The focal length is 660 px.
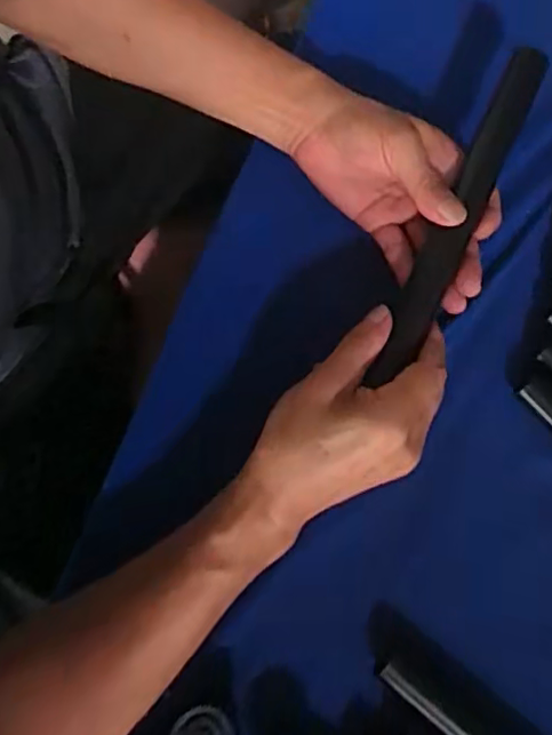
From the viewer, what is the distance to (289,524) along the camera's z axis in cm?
38.9

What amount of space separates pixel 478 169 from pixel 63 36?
272mm

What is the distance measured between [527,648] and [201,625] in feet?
0.631

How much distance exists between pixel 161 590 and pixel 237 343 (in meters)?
0.157

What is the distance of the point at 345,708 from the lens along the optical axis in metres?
0.423

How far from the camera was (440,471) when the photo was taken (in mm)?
440

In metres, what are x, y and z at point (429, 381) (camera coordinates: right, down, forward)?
(0.088, 0.005, 0.375)

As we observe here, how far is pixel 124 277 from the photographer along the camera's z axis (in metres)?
0.598

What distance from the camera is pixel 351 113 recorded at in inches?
15.60

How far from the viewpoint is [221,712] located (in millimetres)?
424

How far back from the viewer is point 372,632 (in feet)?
1.416

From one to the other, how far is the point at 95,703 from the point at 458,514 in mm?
223

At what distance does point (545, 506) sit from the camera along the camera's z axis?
435mm

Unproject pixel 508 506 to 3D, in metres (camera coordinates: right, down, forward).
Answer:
(0.151, 0.085, 0.436)

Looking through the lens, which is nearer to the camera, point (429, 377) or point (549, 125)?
point (429, 377)

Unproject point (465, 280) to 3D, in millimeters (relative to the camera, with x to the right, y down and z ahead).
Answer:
(120, -56, 401)

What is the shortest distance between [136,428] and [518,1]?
16.47 inches

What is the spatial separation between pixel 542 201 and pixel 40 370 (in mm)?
412

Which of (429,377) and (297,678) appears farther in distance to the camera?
(297,678)

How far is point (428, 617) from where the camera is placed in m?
0.431
